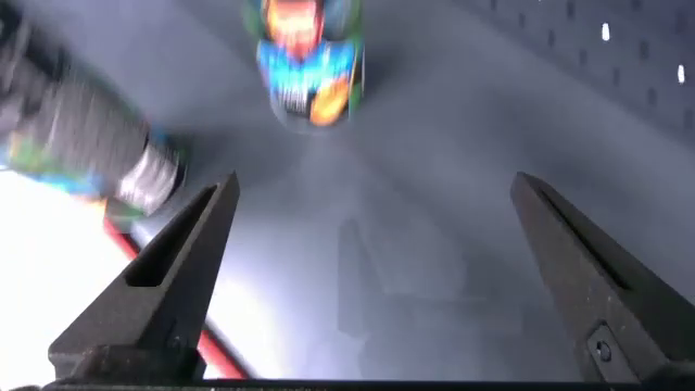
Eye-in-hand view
What's the depth of the back can at (310, 54) in this frame?
a. 12.1 cm
b. 25.3 cm
c. 17.4 cm
d. 36.6 cm
c
Please give distance of the back can at (310, 54) from the point at (58, 78).
a. 10.2 cm
b. 2.7 cm
c. 19.8 cm
d. 5.2 cm
a
Tell me how far it is between the point at (375, 110) and the point at (306, 279).
a. 20.4 cm
b. 59.5 cm
c. 12.0 cm
d. 34.9 cm
c
I want to know how far the point at (350, 155) is from the camera.
a. 100.2 cm
b. 11.0 cm
c. 23.0 cm
d. 48.0 cm
c
please estimate depth for the point at (375, 110)
a. 24.1 cm
b. 12.5 cm
a
What's the depth to the point at (306, 279)?
a. 20.2 cm
b. 10.8 cm
a
For this image, determine the depth of the point at (384, 83).
a. 24.8 cm
b. 45.2 cm
a
